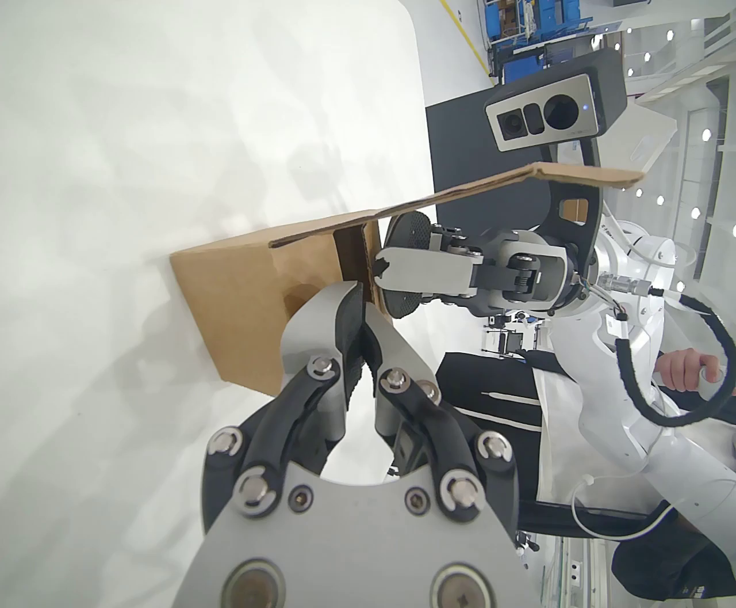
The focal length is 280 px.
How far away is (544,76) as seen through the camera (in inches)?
5.22

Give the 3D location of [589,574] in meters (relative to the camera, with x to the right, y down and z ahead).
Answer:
(4.115, 4.751, 4.278)

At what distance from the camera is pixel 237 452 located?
0.070 meters

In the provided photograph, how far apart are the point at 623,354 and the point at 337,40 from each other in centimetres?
34.0

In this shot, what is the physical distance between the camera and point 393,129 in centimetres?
34.4

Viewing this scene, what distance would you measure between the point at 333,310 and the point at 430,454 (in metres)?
0.060

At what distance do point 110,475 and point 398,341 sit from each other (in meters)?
0.146

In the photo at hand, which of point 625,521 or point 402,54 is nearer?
point 402,54

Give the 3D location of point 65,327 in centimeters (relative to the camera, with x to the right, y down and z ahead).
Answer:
(-12.0, 0.8, 10.5)

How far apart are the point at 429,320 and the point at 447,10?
159.99 inches

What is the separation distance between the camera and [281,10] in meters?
0.188

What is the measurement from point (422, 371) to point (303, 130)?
0.696 feet

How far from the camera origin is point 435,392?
88mm

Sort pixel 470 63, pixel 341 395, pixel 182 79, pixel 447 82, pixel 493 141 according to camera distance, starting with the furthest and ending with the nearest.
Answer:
pixel 470 63 → pixel 447 82 → pixel 493 141 → pixel 182 79 → pixel 341 395

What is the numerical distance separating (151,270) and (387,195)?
0.911 feet

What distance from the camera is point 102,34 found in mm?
105

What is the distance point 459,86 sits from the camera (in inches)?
126.94

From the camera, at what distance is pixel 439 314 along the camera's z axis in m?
0.552

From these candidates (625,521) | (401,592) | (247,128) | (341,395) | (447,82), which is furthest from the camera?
(447,82)

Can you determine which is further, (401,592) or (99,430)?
(99,430)

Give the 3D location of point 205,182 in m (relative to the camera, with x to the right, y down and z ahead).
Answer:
(-0.087, -0.071, 0.153)

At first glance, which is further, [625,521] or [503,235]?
[625,521]

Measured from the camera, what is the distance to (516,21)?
14.992 feet
